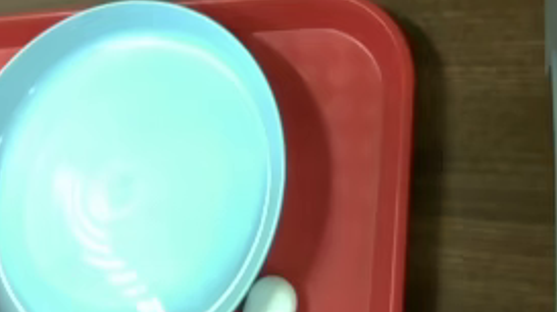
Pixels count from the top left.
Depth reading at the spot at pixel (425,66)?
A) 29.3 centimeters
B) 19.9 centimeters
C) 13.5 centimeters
A) 29.3 centimeters
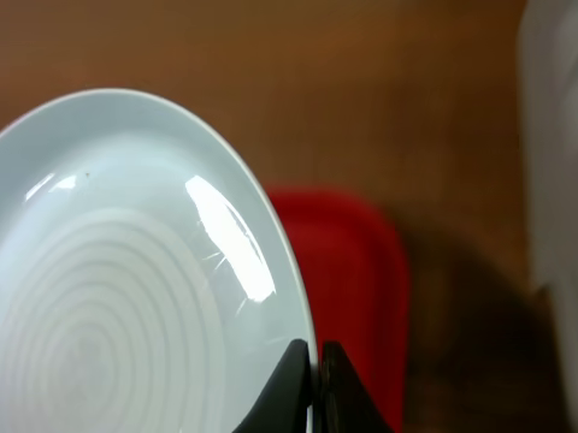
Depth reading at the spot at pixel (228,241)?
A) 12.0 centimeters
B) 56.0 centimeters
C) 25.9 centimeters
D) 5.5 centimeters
A) 12.0 centimeters
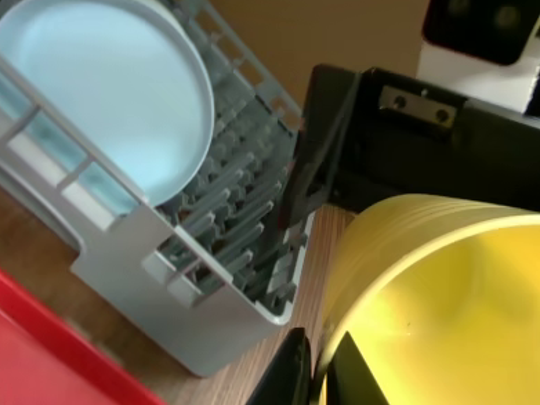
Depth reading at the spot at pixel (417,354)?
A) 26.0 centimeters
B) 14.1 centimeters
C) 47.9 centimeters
B) 14.1 centimeters
